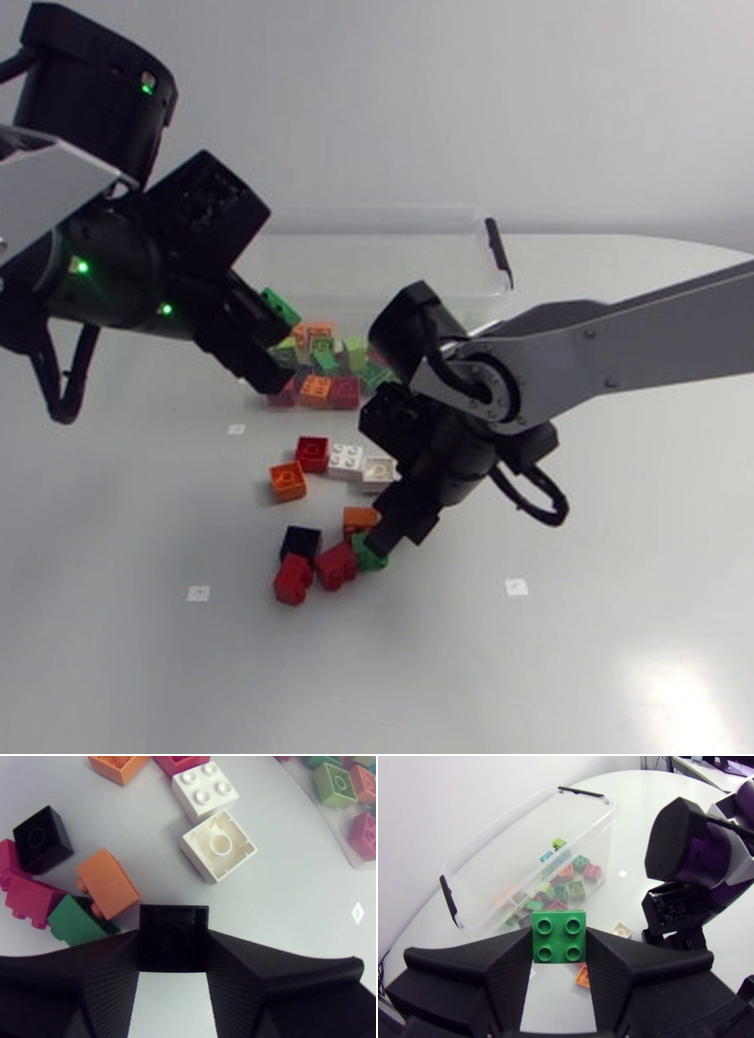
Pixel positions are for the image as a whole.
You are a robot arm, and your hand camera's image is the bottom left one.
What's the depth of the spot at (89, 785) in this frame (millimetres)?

133

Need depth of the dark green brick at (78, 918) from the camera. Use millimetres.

98

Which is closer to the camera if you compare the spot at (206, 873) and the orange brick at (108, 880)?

orange brick at (108, 880)

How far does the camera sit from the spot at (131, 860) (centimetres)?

13.3

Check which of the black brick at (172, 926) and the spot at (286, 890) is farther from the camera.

spot at (286, 890)

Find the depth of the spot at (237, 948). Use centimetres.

7.0

